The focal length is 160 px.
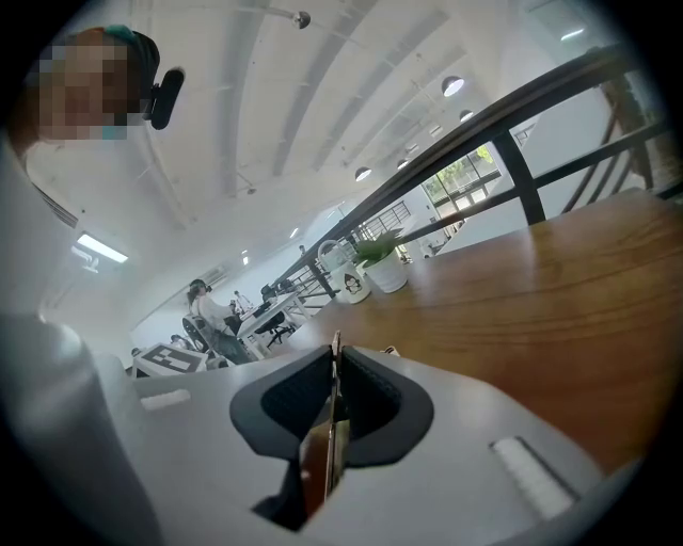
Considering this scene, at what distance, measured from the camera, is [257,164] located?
309.9 centimetres

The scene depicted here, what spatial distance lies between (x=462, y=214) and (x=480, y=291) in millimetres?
360

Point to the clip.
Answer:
(333, 401)

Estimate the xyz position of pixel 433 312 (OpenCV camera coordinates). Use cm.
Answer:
(16.4, 8.0, 24.9)

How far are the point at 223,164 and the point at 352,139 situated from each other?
346.9 cm

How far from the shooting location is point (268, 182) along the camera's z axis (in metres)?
3.79

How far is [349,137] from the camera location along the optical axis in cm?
379.6

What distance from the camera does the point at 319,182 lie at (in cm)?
450.6

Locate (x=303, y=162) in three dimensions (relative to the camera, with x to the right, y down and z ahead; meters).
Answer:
(-0.991, -2.923, 4.005)

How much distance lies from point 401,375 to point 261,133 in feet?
12.78

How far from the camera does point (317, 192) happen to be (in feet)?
14.73

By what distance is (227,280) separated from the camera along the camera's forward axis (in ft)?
11.48

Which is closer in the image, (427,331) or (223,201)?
(427,331)

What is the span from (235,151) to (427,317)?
3.66m

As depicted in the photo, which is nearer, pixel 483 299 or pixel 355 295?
pixel 483 299

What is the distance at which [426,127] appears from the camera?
350.7cm

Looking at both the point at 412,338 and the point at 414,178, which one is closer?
the point at 412,338

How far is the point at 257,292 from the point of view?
3.84 m
